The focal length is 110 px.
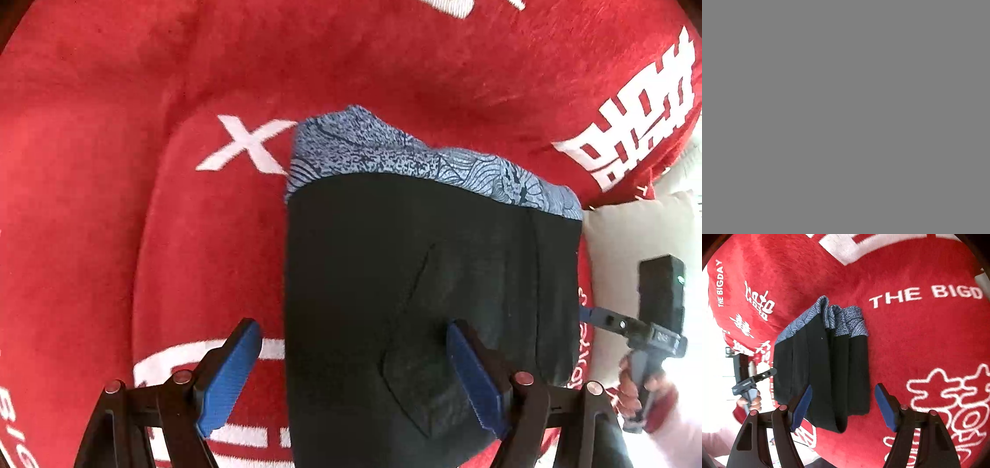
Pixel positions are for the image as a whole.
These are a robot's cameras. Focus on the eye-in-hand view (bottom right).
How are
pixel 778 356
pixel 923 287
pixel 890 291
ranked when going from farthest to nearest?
pixel 778 356, pixel 890 291, pixel 923 287

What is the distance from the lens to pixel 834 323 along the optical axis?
5.94 inches

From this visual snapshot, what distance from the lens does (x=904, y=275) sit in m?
0.135

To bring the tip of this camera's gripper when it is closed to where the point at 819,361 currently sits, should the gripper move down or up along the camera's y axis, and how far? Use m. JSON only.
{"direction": "up", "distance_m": 0.030}

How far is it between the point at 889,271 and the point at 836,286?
0.116 m

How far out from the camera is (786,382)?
0.224 m

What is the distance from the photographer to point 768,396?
1.779ft

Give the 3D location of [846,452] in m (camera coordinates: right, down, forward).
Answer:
(0.006, 0.202, 0.172)

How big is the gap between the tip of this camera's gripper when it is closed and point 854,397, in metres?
0.026

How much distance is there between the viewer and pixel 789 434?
50 millimetres

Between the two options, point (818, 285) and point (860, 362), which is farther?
point (818, 285)

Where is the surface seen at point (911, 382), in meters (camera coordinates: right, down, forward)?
(0.091, 0.033, 0.125)

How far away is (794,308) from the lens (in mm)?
274

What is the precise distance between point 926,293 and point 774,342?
0.700 metres

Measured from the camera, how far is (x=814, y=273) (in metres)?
0.163

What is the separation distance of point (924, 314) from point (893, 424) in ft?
0.491

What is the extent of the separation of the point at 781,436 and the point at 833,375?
0.352 ft

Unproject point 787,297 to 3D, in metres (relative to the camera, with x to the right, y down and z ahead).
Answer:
(-0.142, -0.149, 0.224)

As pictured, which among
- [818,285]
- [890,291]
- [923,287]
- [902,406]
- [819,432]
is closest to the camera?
[902,406]

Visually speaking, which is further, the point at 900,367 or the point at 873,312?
the point at 873,312

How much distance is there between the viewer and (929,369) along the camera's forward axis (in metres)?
0.112

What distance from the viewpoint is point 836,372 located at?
14.7 centimetres

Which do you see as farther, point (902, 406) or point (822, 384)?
point (822, 384)

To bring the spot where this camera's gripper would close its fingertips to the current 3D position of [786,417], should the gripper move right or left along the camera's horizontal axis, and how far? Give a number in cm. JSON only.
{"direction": "left", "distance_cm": 4.4}

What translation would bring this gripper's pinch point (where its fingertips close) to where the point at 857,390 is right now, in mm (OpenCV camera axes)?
(17, 8, 14)

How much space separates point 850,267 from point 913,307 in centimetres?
12.8

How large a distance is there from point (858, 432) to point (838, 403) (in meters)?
0.084
